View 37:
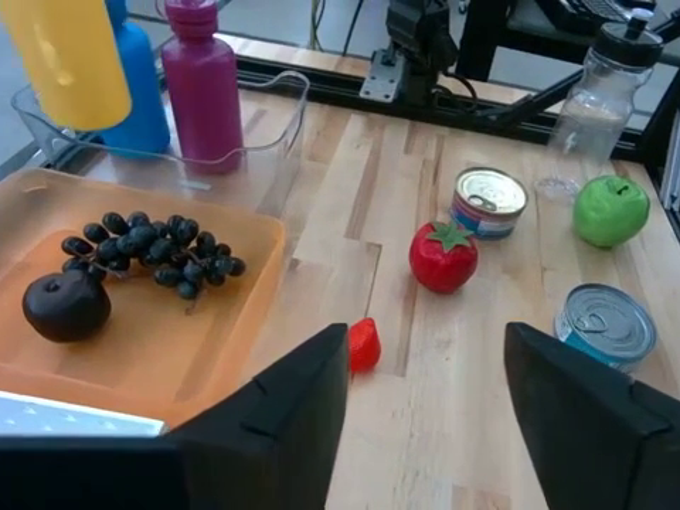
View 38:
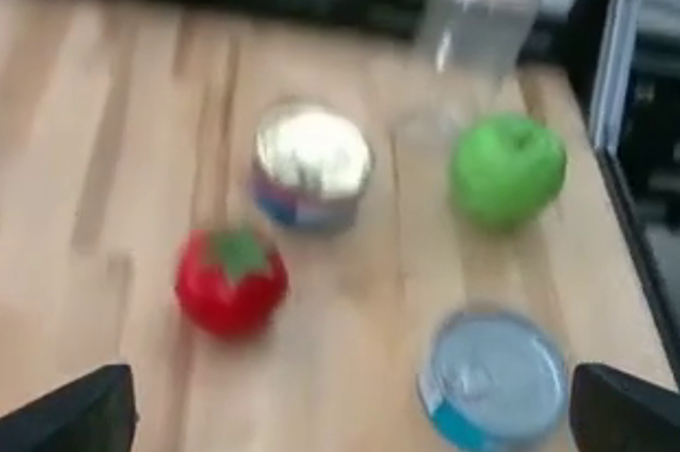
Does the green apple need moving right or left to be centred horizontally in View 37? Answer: Left
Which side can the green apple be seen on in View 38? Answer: Right
